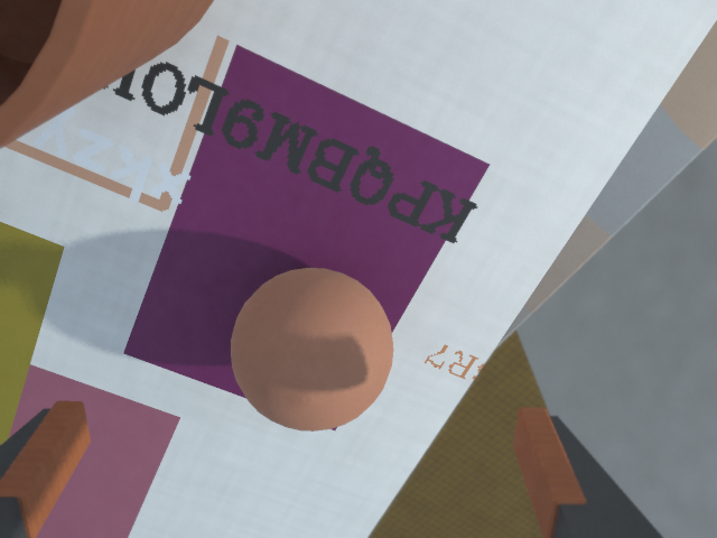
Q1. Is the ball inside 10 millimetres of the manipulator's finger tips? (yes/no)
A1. no

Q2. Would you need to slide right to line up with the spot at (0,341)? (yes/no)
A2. no

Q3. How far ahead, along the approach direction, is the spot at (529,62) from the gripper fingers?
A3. The axial distance from the jaws to the spot at (529,62) is 55 millimetres.

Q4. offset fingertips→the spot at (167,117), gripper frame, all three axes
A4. Expressed in the hand's own frame, the displacement to the spot at (167,117) is 37 millimetres to the left, 53 millimetres up and 56 millimetres forward.

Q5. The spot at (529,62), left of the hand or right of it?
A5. To reach the spot at (529,62), the hand has to go right.

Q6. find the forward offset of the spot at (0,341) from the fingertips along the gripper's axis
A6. Counting only the direction the gripper points, the spot at (0,341) is ahead of the jaw tips by 60 millimetres.

